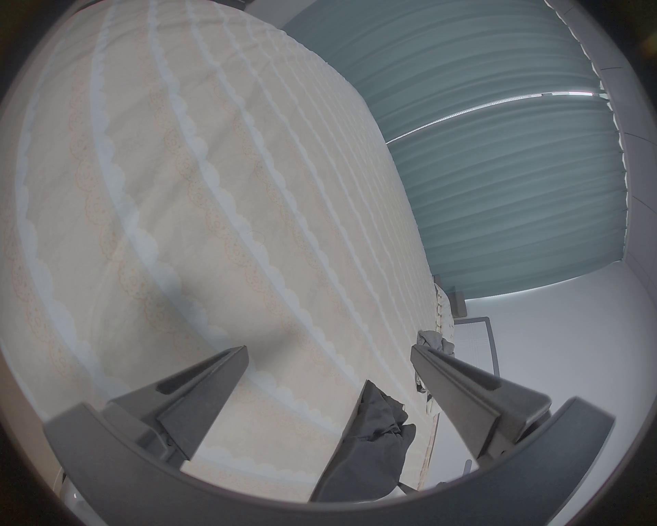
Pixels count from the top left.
Q1. From the camera's point of view, is point 188,142 more than 20 cm away?
A1. no

Q2. Estimate the camera's range to point 363,307.
A2. 29.7 cm

Q3. distance from camera to point 415,126?
A3. 105.7 cm

Q4. Please compare point 209,188 and point 355,117 and say which is nearer to the camera.
A4. point 209,188

Q5. Which is the far one, point 359,291 or point 245,409?
A5. point 359,291

Q6. Quick check: how far is point 245,409 from point 363,307?
A6. 23.0 cm

Q7. What is the distance between point 188,142 and point 359,291, measured point to point?
A7. 29.7 cm

